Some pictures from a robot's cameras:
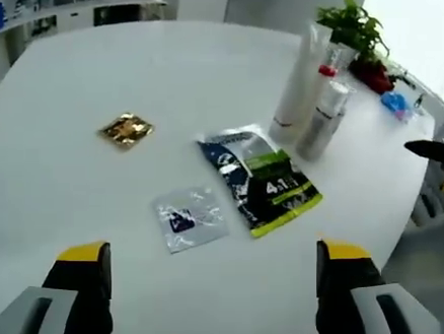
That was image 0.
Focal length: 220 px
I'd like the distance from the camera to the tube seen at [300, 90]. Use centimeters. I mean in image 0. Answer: 26.4 cm
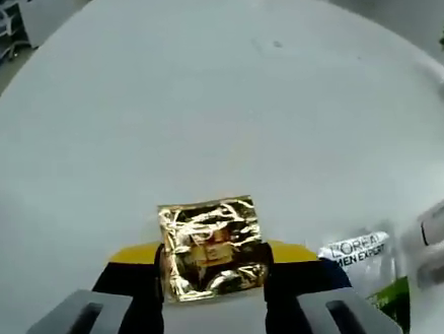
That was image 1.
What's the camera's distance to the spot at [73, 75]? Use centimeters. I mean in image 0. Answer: 36.3 cm
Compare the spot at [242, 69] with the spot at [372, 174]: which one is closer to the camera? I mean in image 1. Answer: the spot at [372, 174]
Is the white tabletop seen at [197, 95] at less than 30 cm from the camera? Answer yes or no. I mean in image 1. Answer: yes
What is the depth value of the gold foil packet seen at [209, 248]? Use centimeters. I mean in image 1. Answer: 12.6 cm
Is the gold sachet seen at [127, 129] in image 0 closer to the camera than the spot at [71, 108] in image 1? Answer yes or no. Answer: no
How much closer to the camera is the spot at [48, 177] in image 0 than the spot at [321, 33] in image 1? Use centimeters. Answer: 18.4 cm
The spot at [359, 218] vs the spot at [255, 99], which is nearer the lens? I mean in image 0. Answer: the spot at [359, 218]
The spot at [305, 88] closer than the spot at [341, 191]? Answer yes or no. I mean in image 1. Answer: no
